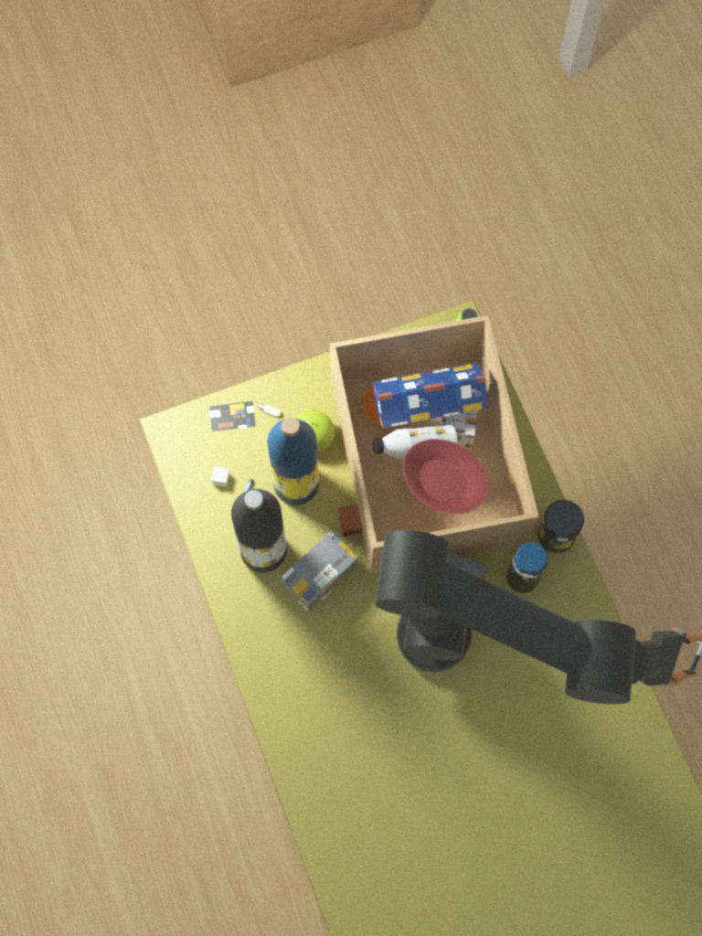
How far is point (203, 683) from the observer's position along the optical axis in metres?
3.491

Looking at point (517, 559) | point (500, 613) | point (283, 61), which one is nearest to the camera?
point (500, 613)

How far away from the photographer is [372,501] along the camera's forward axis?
276.5cm

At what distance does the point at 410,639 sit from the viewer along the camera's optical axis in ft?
8.330

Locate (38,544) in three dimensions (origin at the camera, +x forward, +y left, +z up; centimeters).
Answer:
(360.4, 77.3, -18.9)

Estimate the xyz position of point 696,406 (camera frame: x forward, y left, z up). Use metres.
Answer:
(3.732, -0.887, 0.158)

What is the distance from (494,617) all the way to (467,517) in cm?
49.5

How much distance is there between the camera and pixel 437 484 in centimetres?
262.6

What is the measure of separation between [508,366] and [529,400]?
0.107 metres

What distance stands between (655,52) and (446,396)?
1.873 metres

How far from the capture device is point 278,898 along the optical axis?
332.9 cm

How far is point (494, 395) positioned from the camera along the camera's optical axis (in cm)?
274.5

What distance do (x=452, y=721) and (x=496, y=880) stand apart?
0.286m

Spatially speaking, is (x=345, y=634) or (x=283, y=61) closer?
(x=345, y=634)

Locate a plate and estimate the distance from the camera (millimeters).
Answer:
[445,476], 2643 millimeters

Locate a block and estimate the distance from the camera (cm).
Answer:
(220,476), 275.4 cm

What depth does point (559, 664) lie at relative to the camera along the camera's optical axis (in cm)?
230.4

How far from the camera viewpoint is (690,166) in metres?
3.964
